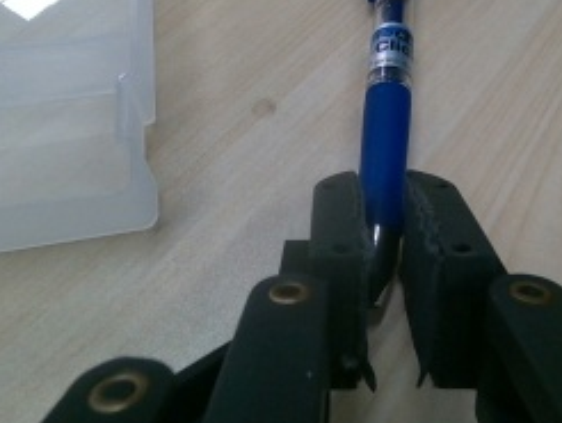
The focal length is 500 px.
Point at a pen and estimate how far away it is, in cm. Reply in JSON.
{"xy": [389, 204], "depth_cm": 9.8}
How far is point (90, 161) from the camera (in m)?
0.121
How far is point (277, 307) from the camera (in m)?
0.067
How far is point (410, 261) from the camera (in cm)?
9.0
